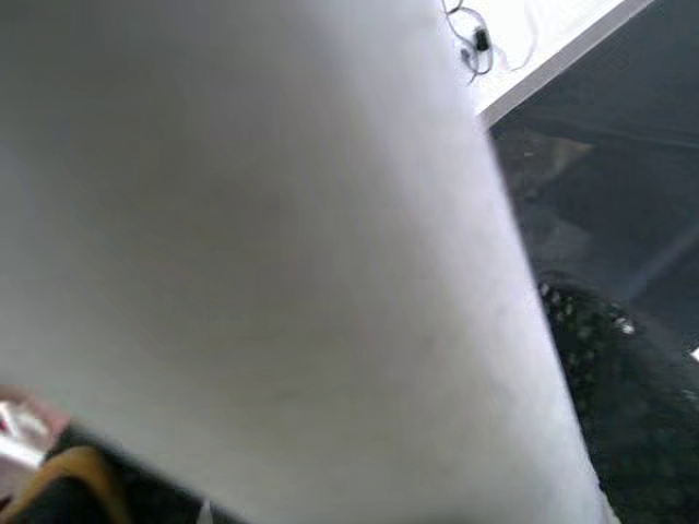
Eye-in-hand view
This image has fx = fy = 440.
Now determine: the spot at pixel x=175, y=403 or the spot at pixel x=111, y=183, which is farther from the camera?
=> the spot at pixel x=175, y=403
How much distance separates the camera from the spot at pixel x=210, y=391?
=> 6.3 cm
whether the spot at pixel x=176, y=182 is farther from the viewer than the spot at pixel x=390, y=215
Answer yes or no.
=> no
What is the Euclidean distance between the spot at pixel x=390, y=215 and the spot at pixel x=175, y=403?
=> 4.5 cm
